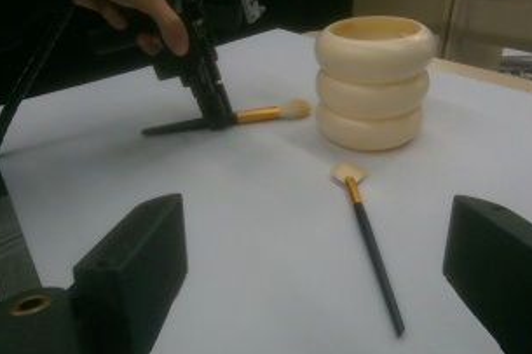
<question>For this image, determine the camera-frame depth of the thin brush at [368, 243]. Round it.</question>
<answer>~25cm</answer>
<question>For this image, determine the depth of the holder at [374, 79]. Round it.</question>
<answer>~31cm</answer>
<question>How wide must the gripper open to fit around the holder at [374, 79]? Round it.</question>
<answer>~10cm</answer>
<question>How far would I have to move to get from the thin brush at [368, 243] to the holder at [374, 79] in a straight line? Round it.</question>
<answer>~14cm</answer>
